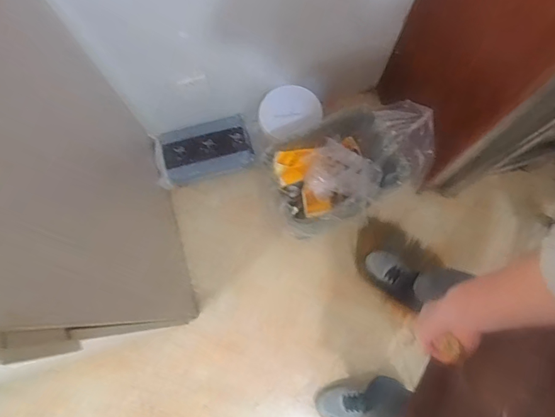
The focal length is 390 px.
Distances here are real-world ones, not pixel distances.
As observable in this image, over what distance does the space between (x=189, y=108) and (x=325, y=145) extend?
440 mm

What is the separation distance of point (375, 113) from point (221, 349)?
85.3 centimetres

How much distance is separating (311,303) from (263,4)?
2.817 ft

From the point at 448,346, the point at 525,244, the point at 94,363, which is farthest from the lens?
the point at 525,244

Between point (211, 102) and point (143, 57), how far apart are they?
10.64 inches

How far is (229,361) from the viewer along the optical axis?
49.10 inches

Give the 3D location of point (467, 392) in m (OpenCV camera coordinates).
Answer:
(0.246, 0.237, 0.507)

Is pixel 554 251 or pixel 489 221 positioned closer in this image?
pixel 554 251

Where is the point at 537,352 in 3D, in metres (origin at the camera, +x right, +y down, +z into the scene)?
(0.275, 0.152, 0.416)

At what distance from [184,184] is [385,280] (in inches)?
28.65

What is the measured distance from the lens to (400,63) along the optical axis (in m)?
1.196

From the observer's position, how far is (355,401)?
3.744 feet

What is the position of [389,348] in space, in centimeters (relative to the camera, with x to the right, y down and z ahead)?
(34.8, 43.6, 122.3)

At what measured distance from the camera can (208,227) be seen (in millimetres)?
1348

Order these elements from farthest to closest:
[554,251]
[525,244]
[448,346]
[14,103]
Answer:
[525,244] > [14,103] > [448,346] > [554,251]

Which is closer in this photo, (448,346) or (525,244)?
(448,346)

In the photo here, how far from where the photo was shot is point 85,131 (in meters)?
1.118

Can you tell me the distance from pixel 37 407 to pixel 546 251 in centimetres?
137.3

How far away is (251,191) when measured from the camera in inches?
53.96

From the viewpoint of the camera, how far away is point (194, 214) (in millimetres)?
1346

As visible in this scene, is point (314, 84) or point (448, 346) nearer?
point (448, 346)

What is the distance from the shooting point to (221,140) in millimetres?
1304

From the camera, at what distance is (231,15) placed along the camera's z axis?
0.973 meters
